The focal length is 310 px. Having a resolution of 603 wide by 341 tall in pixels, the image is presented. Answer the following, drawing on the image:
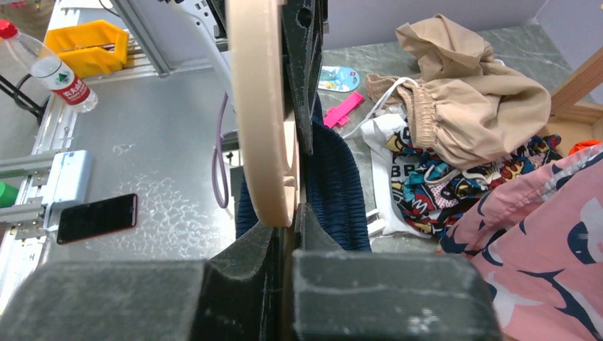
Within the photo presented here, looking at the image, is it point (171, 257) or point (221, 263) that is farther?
point (171, 257)

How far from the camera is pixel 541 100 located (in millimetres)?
534

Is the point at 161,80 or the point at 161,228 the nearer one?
the point at 161,228

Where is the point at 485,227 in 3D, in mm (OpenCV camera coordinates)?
(247, 81, 425)

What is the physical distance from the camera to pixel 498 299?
0.450 m

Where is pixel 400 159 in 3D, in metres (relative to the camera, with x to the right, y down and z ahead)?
(0.189, -0.019, 0.622)

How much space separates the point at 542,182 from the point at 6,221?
0.906 m

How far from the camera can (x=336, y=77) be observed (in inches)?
29.80

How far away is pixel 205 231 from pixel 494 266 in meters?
0.485

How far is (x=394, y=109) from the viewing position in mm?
600

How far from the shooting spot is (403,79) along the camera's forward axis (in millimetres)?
587

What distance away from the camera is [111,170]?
0.670 m

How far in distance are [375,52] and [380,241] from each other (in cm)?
49.2

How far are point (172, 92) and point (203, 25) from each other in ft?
1.170

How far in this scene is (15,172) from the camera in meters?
0.671

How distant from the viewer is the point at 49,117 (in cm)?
75.2

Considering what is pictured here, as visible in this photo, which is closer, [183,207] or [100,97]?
[183,207]
